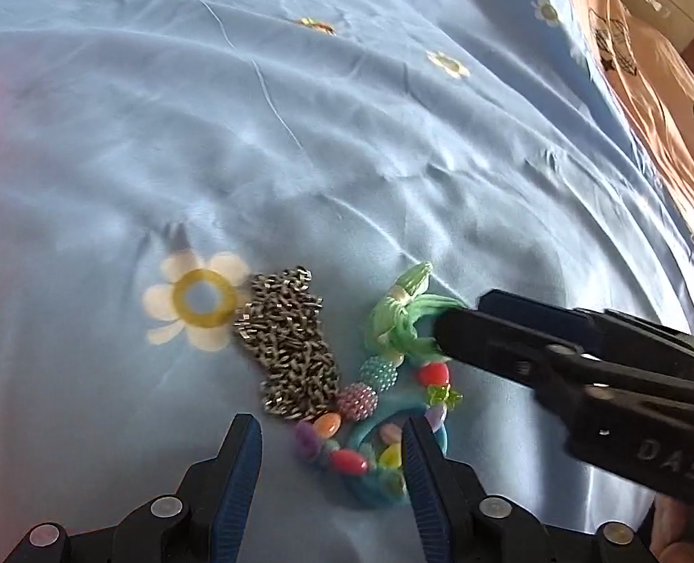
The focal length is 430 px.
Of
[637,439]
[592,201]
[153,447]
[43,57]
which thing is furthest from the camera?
[592,201]

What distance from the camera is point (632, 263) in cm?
28.7

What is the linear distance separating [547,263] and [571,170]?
0.462 feet

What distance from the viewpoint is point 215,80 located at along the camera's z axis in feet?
0.708

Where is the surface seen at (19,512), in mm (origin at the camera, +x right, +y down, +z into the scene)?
(-99, 68, 86)

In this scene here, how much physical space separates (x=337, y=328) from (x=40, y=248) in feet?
0.410

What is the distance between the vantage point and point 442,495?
80 millimetres

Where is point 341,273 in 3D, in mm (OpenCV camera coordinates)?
(-2, -3, 181)

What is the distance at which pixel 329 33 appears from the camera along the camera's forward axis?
0.889 ft

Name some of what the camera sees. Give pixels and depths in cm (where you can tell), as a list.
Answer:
- green hair tie [407, 318]
- peach-coloured cloth [648, 72]: 79.0 cm
- silver chain [293, 341]
- blue bedsheet [212, 107]: 20.7 cm

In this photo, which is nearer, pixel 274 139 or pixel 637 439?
pixel 637 439

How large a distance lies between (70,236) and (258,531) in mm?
131

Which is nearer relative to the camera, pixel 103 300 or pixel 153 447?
pixel 153 447

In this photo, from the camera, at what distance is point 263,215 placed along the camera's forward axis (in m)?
0.185

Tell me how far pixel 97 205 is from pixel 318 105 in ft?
0.451

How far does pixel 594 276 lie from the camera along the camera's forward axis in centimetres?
24.8

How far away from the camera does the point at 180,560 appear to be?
0.199 ft

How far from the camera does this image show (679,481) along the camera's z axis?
0.238ft
